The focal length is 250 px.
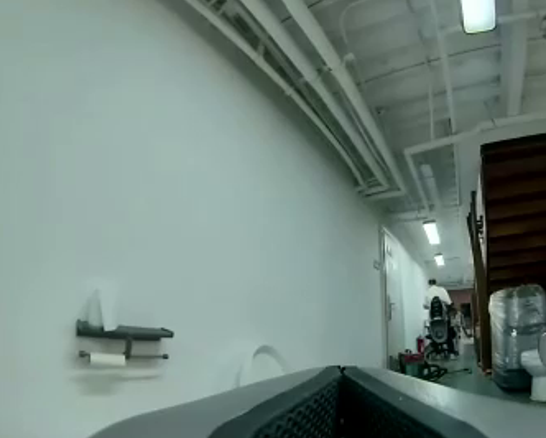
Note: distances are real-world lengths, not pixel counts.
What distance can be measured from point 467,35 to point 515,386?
3.475 metres

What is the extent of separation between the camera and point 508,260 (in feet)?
8.203

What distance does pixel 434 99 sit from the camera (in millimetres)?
1865

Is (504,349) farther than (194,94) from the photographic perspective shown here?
Yes

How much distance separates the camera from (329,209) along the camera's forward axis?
2.208m

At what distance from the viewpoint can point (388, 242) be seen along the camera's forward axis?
11.872 feet

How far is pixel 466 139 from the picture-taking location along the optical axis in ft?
6.032

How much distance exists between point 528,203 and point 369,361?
9.185 ft

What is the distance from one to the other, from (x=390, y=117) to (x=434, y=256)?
395.0 centimetres

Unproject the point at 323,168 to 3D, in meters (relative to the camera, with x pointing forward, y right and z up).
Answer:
(2.251, 0.446, 0.468)

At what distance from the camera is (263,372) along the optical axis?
1129 mm

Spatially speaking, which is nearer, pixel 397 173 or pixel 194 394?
pixel 194 394

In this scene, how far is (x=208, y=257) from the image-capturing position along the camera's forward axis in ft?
3.730

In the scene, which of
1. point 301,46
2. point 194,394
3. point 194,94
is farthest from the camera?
point 301,46

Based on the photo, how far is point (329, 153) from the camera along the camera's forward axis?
244.5cm

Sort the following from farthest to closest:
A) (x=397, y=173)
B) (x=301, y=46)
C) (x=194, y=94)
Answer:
(x=397, y=173), (x=301, y=46), (x=194, y=94)

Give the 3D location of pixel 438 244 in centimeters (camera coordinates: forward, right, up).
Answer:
(439.9, 341.0, -48.0)

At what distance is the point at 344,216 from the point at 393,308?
76.00 inches

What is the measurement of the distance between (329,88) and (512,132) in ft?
5.894

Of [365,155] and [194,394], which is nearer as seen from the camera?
[194,394]

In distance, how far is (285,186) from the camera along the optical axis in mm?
1735

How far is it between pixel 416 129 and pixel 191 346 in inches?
104.84

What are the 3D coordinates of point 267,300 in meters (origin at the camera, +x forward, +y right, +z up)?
(1.359, -0.043, -0.452)
